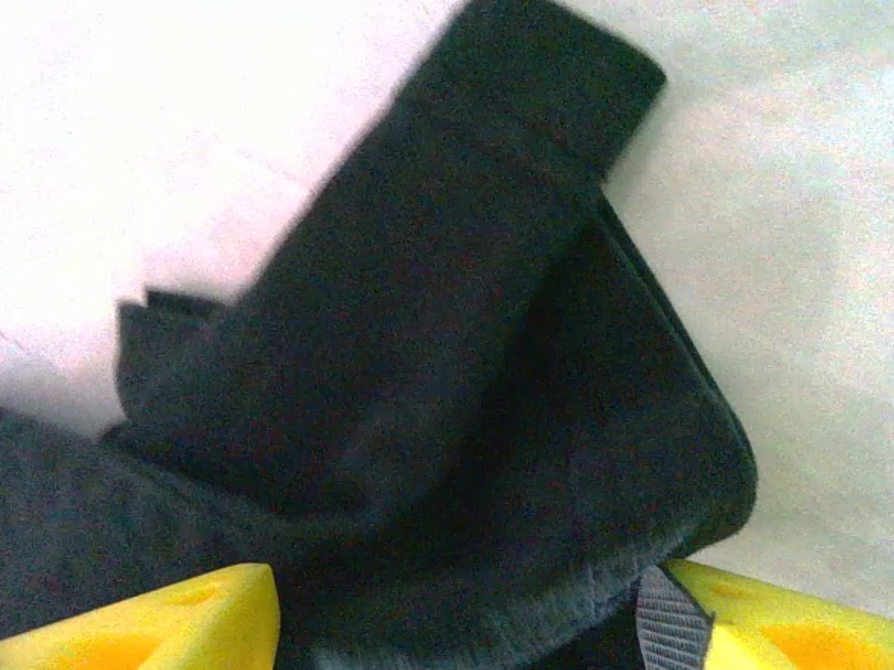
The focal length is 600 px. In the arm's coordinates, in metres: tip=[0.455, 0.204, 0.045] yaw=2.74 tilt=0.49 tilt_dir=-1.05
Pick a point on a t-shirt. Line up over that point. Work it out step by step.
T-shirt: at (427, 382)
Spot straight below the gripper: (475, 570)
Offset right in the picture ≈ -0.012 m
Offset up in the picture ≈ 0.030 m
Picture right, in the arm's axes = (cos(yaw), sin(yaw)) = (cos(2.74), sin(2.74)) = (-0.920, 0.391)
Picture up, in the arm's axes = (-sin(yaw), cos(yaw)) = (-0.391, -0.920)
Move = offset right × picture right + offset up × picture up = -0.012 × (-0.920, 0.391) + 0.030 × (-0.391, -0.920) = (-0.001, -0.032) m
Goal = tip + move = (0.455, 0.204) + (-0.001, -0.032) = (0.454, 0.172) m
Distance to move = √((-0.001)² + (-0.032)²) = 0.032 m
Already lined up (within 0.02 m)? 0.032 ≥ 0.02, so no
